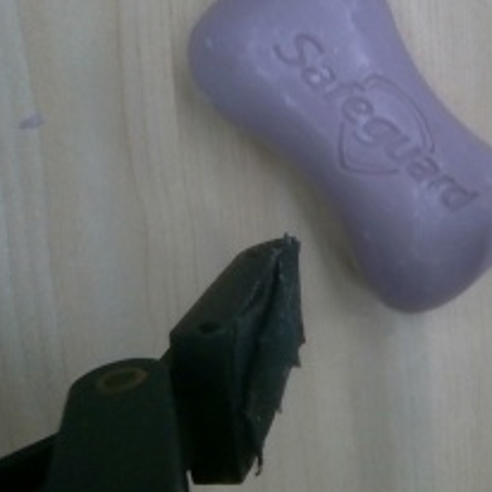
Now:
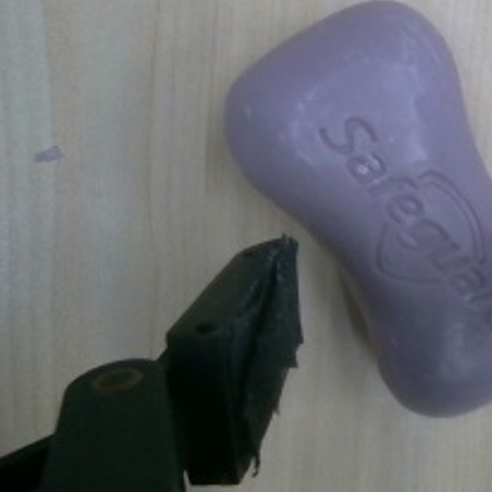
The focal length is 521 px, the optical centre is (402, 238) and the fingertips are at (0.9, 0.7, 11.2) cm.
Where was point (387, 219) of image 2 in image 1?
[343, 120]
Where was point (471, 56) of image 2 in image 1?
out of view
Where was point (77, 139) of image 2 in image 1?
[57, 105]
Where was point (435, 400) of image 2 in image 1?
[413, 288]
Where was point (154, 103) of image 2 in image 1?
[123, 66]
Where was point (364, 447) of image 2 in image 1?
[361, 369]
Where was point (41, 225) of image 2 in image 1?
[32, 187]
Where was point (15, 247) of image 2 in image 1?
[10, 210]
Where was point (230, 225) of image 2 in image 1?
[207, 170]
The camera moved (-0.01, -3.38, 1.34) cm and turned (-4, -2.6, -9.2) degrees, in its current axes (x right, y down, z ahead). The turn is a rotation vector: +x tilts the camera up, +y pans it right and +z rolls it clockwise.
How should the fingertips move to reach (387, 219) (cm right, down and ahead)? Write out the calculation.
Match in image 1: (343, 120)
Lens distortion: small
Without the rotation = (343, 120) rotated by (4, 2.6, 9.2) degrees = (389, 75)
Disparity in y = 75 - 219 = -144 px
Pixels from centre = 75 - 238 = -163 px
Depth = (focal length · move down - pixels from centre · move ahead) / disparity = (521 · (-3.38) - (-163) · 1.34) / (-144) = (-1760.98 - (-218.42)) / (-144) = -1542.56 / (-144) = 10.7 cm
Right of the camera = (x - centre x) · depth / focal length = (387 - 402) · 10.7 / 521 = -0.3 cm
Down from the camera = (y - centre y) · depth / focal length = (219 - 238) · 10.7 / 521 = -0.4 cm
Offset = (right, down, depth) - fingertips = (-0.3, -0.4, 10.7) - (0.9, 0.7, 11.2) = (-1.2, -1.1, -0.5) cm
Between the fingers? maybe
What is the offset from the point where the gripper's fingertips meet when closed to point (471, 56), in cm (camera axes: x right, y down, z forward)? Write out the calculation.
Match in image 1: out of view, so can't triangulate
Estimated depth ≈ 13.6 cm
Right of the camera = (x - centre x) · depth / focal length = (471 - 402) · 13.6 / 521 = 1.8 cm
Down from the camera = (y - centre y) · depth / focal length = (56 - 238) · 13.6 / 521 = -4.8 cm
Offset = (right, down, depth) - fingertips = (1.8, -4.8, 13.6) - (0.9, 0.7, 11.2) = (0.9, -5.5, 2.4) cm
Between the fingers? no
